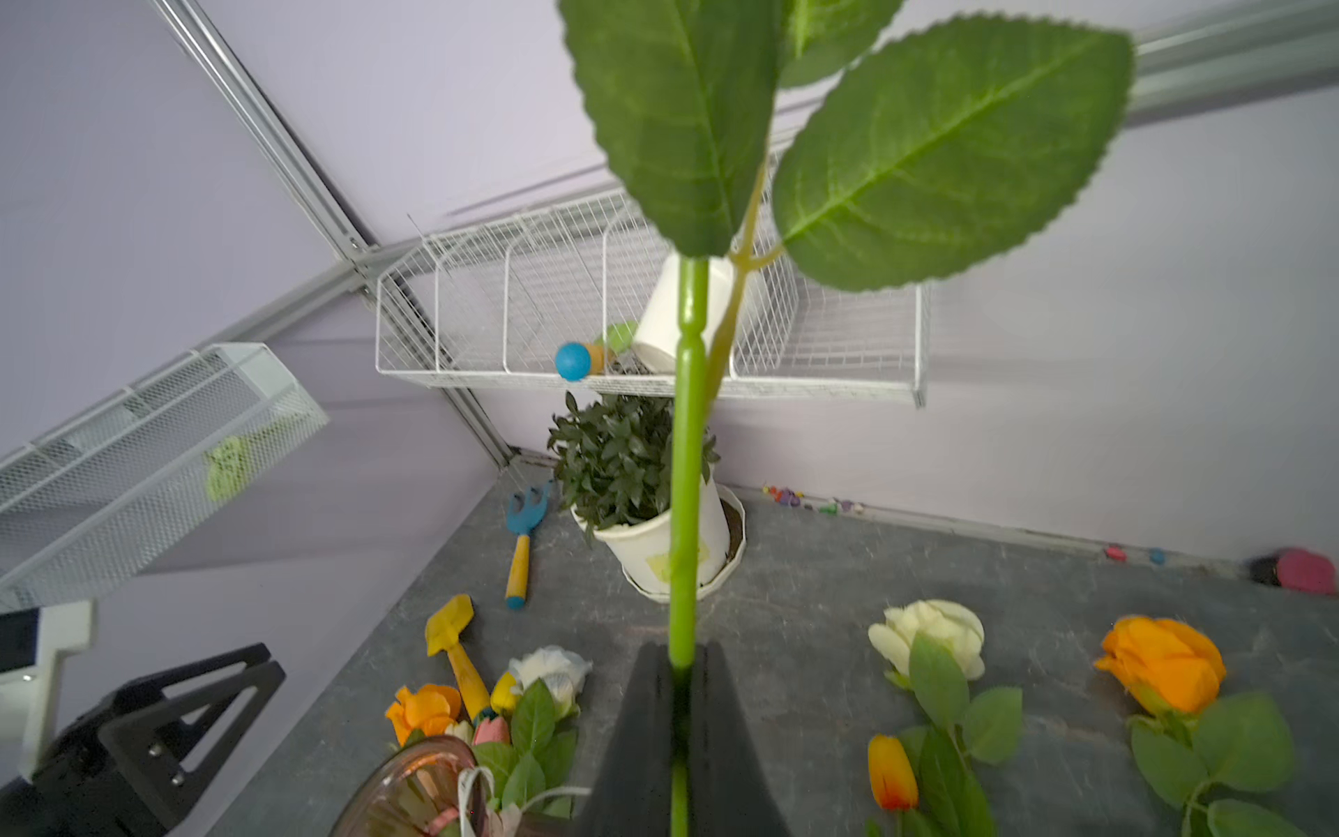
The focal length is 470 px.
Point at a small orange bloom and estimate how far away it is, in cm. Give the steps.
Location: (1164, 660)
Edges: (1135, 697), (1192, 628)
Span in pixels = √((1192 - 1135)² + (697 - 628)²) = 89 px
True span ≈ 6.1 cm
Distance = focal length × true span / span in pixels = 470 × 6.1 / 89 = 32.2 cm
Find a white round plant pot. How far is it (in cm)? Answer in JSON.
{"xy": [639, 545], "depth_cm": 47.4}
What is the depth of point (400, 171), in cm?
56.6
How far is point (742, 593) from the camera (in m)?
0.531
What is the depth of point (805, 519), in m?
0.573
